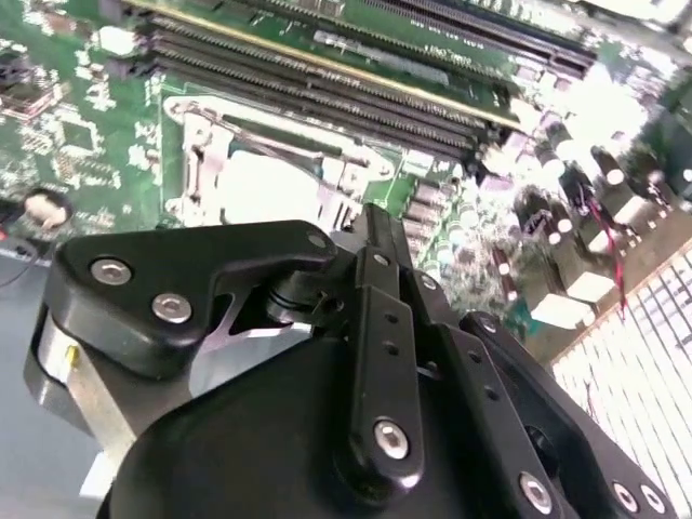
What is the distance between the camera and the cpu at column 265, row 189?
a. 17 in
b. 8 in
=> b
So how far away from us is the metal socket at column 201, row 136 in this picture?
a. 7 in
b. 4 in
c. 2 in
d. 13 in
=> a
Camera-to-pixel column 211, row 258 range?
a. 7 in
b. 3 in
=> b
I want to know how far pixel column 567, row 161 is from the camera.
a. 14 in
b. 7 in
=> b
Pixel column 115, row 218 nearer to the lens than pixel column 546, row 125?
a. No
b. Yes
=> a
